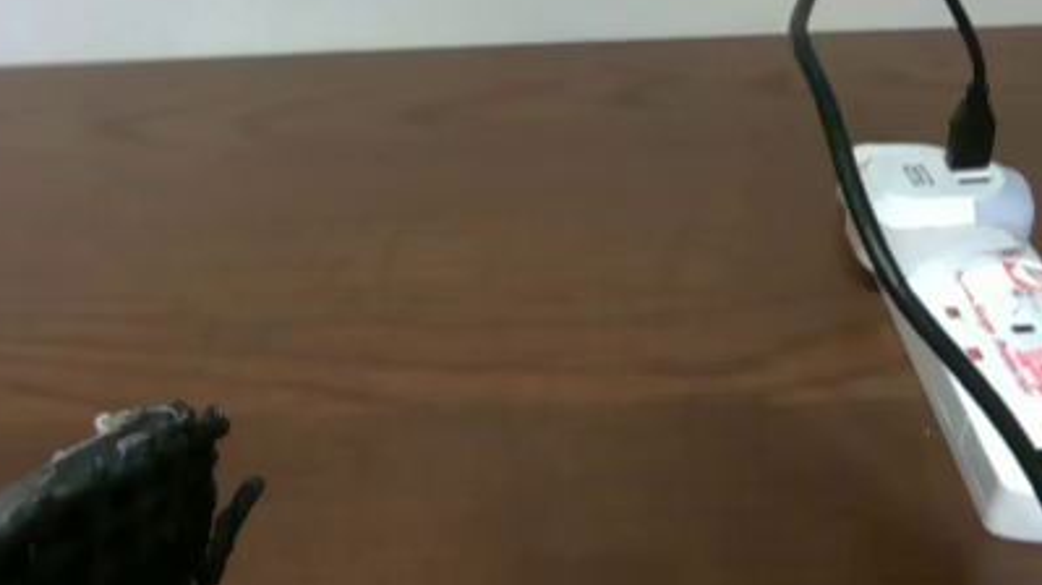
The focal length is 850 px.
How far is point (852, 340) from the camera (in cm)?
34.5
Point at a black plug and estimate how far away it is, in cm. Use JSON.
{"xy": [972, 134], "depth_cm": 34.0}
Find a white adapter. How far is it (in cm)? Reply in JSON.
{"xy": [954, 215], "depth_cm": 32.4}
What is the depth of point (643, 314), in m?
0.36
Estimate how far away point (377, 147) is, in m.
0.50
